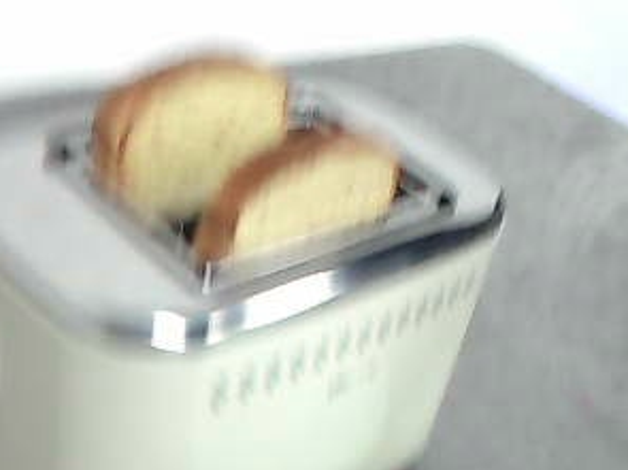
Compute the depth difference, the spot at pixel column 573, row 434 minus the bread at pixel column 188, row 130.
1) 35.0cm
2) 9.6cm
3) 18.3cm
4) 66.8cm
3

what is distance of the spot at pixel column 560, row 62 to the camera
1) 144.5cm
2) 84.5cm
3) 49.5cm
1

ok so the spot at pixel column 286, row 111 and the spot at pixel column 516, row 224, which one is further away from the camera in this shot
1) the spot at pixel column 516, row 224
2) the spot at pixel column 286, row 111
1

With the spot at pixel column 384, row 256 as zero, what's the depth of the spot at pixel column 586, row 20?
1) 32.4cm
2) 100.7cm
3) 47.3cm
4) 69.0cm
2

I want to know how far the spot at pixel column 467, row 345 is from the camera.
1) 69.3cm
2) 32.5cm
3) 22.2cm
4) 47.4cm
1

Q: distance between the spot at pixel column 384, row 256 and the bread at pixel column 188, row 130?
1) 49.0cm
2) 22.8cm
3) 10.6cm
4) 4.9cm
3

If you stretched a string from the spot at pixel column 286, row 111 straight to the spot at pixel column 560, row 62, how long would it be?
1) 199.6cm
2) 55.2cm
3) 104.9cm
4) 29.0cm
3

